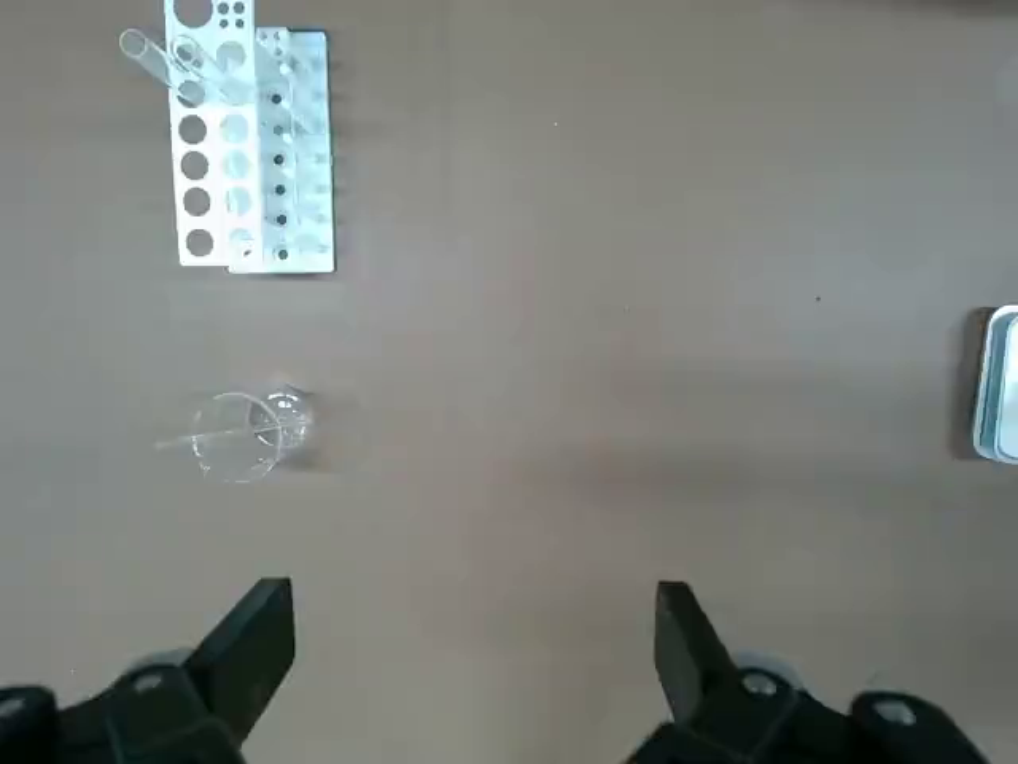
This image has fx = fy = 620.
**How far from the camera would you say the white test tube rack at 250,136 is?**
19.2 inches

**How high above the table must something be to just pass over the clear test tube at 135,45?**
6.4 inches

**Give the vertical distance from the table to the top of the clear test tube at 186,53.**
4.4 inches

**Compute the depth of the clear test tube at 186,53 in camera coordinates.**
18.7 inches

